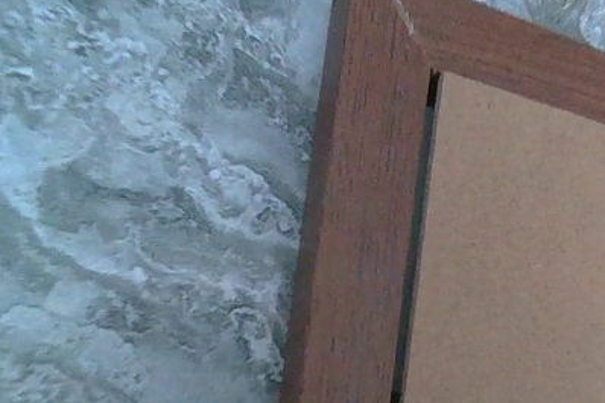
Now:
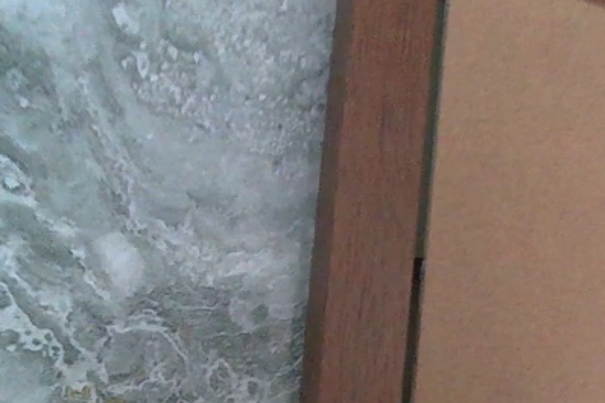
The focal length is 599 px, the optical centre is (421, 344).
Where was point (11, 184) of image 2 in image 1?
[283, 227]
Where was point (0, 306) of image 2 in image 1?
[258, 336]
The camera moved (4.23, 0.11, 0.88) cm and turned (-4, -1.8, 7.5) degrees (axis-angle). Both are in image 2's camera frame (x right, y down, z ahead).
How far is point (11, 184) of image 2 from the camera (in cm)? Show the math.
In image 1: (283, 227)
Lens distortion: small
Corrected for the turn = (283, 227) rotated by (4, 1.8, -7.5) degrees = (284, 202)
Parallax in x = 284 - 11 = 273 px
Pixels from centre = 284 - 421 = -137 px
Depth = (focal length * move right - pixels from centre * move ahead) / parallax = (599 * 4.23 - (-137) * 0.88) / 273 = (2533.77 - (-120.56)) / 273 = 2654.33 / 273 = 9.7 cm
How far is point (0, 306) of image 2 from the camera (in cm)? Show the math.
In image 1: (258, 336)
Lens distortion: small
Corrected for the turn = (258, 336) rotated by (4, 1.8, -7.5) degrees = (275, 314)
Parallax in x = 275 - 0 = 275 px
Pixels from centre = 275 - 421 = -146 px
Depth = (focal length * move right - pixels from centre * move ahead) / parallax = (599 * 4.23 - (-146) * 0.88) / 275 = (2533.77 - (-128.48)) / 275 = 2662.25 / 275 = 9.7 cm
